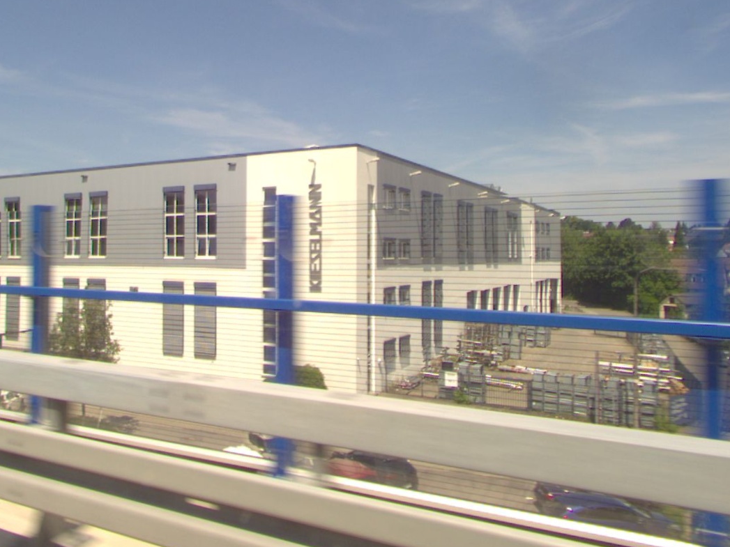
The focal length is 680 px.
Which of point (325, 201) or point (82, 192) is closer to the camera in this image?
point (325, 201)

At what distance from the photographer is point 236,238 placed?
48474 mm

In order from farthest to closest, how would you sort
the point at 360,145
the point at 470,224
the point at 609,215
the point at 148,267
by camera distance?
the point at 470,224, the point at 148,267, the point at 360,145, the point at 609,215

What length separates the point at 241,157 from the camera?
4819 centimetres

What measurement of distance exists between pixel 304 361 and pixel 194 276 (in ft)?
35.0

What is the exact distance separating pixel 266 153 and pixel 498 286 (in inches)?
1575

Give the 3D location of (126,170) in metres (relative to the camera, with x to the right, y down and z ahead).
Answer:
(-19.16, -7.93, 52.65)

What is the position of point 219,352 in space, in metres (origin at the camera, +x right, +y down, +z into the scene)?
(-10.54, 5.58, 49.28)

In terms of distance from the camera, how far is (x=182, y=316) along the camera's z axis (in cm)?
5050

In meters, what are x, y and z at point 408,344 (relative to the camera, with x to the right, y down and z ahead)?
(3.07, 5.13, 53.35)

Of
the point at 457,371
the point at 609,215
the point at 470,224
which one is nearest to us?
the point at 609,215

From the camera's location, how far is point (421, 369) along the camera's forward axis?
184ft

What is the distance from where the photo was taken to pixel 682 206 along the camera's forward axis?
3.04 metres

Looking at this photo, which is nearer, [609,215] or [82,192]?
[609,215]

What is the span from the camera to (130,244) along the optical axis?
5264 cm

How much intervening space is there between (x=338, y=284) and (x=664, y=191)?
42376 millimetres

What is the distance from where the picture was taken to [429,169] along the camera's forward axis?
58.0 meters

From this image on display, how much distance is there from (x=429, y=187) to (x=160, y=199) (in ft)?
72.6

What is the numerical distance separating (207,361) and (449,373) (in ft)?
56.2

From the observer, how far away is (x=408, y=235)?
53345 mm

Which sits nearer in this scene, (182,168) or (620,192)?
(620,192)

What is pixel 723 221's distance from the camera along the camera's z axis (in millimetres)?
2987

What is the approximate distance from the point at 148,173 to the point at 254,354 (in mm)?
16386
